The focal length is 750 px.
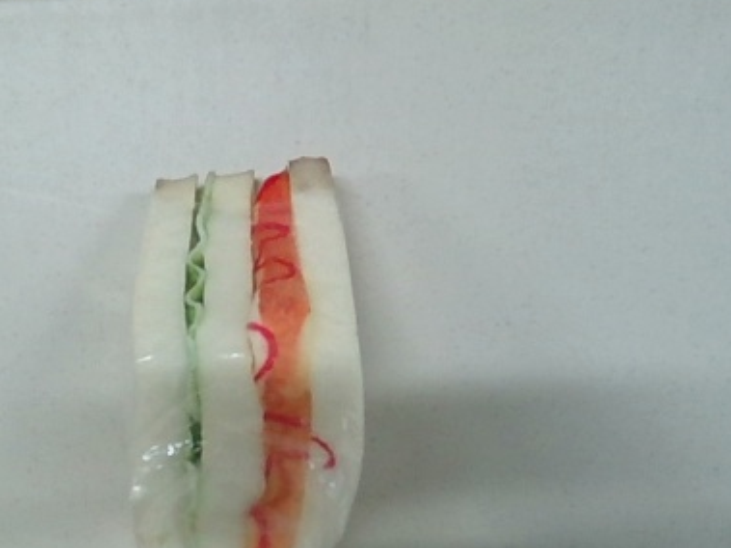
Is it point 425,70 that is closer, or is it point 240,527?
point 240,527

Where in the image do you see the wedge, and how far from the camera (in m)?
(251, 438), 0.131 m

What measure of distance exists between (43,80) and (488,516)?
17.6cm

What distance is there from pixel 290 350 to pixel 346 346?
11 millimetres

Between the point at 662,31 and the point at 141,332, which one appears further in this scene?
the point at 662,31

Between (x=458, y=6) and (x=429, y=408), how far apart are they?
0.11 metres

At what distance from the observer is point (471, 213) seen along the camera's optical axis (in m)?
0.22

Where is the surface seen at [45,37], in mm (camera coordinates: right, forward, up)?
(-87, 203, 64)

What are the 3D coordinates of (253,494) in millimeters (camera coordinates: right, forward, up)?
(-20, 128, -39)

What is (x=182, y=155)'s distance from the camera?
20.8 centimetres

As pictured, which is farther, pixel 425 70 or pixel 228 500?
pixel 425 70

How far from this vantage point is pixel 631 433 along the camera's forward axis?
225 millimetres

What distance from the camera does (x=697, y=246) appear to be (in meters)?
0.23

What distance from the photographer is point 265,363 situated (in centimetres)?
13.7

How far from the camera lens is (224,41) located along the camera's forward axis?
0.689 feet

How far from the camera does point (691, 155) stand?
0.23 meters

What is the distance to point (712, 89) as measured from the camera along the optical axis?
231mm
